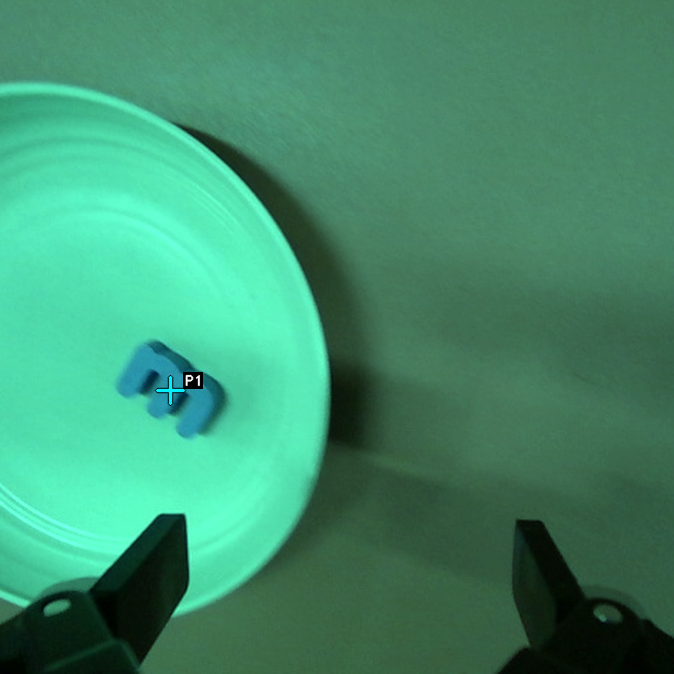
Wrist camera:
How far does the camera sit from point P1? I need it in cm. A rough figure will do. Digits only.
21
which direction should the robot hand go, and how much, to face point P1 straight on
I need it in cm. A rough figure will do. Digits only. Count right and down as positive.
(-7, -4)
